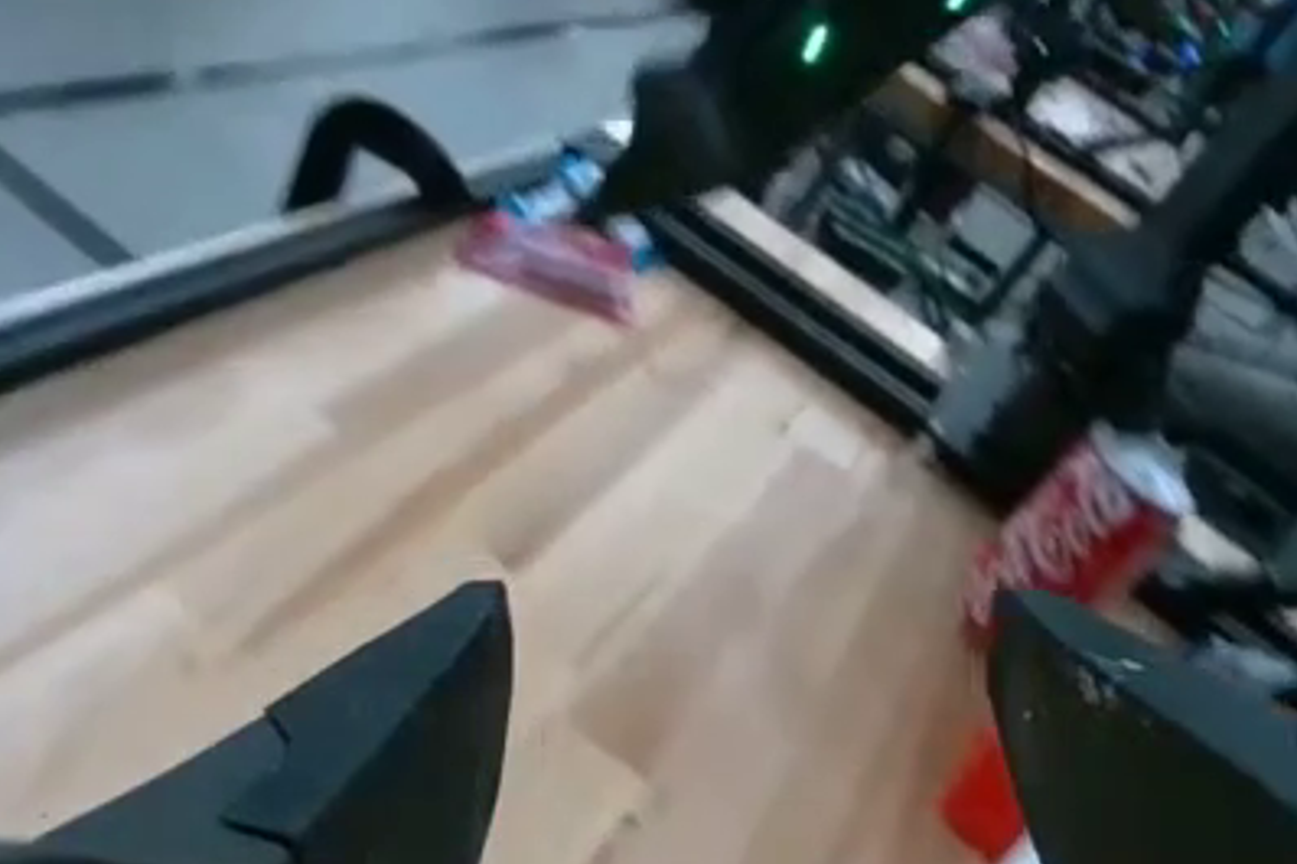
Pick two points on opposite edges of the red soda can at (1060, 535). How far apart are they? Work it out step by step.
Real span ≈ 6.6 cm
Edges: (1025, 502), (1125, 596)
Apparent span = √((1125 − 1025)² + (596 − 502)²) = 137 px
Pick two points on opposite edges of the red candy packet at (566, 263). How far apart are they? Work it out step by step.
Real span ≈ 10.8 cm
Edges: (470, 231), (634, 286)
Apparent span = √((634 − 470)² + (286 − 231)²) = 173 px
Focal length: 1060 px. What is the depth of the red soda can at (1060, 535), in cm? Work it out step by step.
Depth = focal length × real span / apparent span = 1060 × 6.6 / 137 = 51.1 cm
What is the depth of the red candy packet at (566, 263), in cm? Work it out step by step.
Depth = focal length × real span / apparent span = 1060 × 10.8 / 173 = 66.2 cm
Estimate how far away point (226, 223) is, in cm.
204.1
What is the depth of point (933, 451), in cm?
69.4
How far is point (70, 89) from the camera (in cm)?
213.4
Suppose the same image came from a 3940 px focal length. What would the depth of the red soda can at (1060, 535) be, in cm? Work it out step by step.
Depth = focal length × real span / apparent span = 3940 × 6.6 / 137 = 189.8 cm
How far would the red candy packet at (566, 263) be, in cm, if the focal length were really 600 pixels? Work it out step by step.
Depth = focal length × real span / apparent span = 600 × 10.8 / 173 = 37.5 cm
